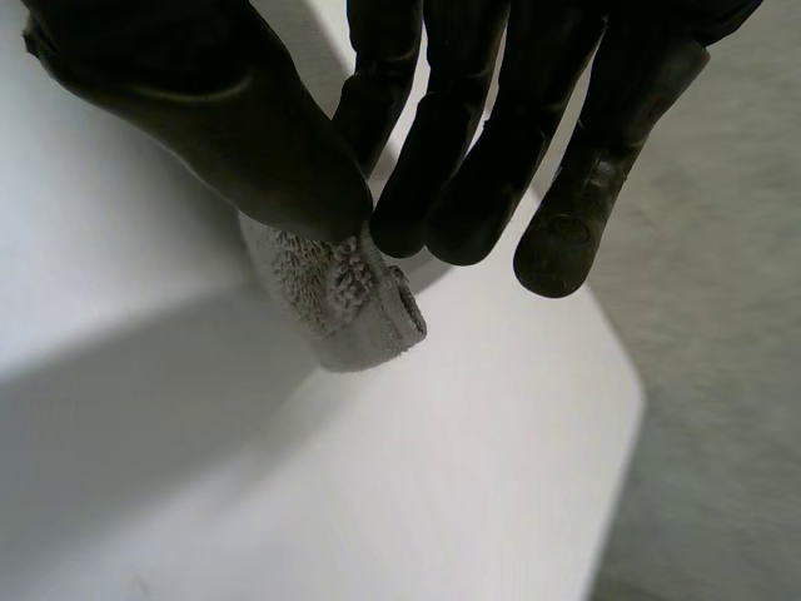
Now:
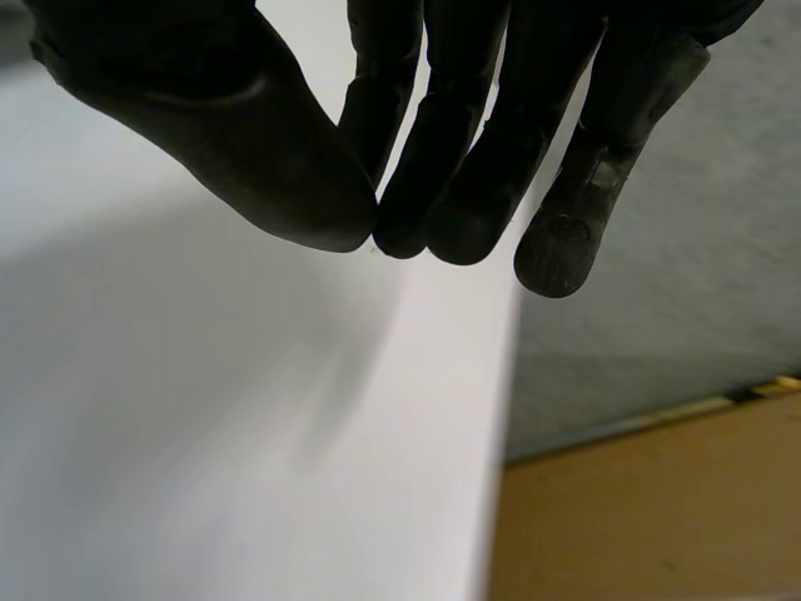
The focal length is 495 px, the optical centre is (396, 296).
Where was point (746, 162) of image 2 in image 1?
out of view
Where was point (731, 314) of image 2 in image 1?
out of view
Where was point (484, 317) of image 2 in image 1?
[571, 581]
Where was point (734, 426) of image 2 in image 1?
out of view
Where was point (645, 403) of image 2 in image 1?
out of view
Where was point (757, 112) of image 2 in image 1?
out of view
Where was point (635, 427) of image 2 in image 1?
out of view
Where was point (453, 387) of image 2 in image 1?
out of view
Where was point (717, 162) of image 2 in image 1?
out of view
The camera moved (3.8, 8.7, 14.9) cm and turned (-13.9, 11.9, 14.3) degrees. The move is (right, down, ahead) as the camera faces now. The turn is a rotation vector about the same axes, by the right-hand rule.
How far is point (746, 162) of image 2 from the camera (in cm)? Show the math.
In image 1: out of view, so can't triangulate
Depth: about 58.3 cm
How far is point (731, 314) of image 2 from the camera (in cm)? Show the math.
In image 1: out of view, so can't triangulate
Depth: about 70.8 cm
